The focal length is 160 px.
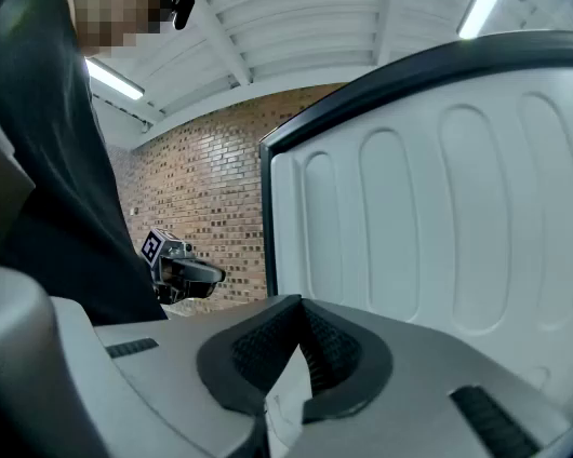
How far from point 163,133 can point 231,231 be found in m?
1.713

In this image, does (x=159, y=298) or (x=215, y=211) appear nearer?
(x=159, y=298)

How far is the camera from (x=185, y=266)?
306 mm

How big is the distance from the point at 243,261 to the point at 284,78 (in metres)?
1.897

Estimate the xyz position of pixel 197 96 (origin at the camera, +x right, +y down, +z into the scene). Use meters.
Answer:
(-1.147, -1.595, 1.550)

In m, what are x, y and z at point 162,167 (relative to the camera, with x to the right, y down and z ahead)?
(-1.547, -0.720, 1.716)

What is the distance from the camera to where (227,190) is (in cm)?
149.4

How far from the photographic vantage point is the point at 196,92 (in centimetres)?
152.9

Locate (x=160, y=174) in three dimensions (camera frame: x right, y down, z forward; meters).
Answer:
(-1.575, -0.642, 1.727)

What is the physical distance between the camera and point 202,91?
4.960 ft

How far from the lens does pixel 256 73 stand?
1.378m

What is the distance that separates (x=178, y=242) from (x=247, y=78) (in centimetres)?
192.8

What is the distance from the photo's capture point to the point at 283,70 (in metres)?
1.311

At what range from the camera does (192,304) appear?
5.595 ft

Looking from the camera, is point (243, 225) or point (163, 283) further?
point (243, 225)

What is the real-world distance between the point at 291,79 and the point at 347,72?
0.583 meters

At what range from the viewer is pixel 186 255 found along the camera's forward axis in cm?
34.7

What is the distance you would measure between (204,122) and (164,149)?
67.2 centimetres

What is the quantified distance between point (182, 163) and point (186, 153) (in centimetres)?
11.9

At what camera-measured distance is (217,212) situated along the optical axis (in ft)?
5.024

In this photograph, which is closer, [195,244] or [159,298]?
[159,298]
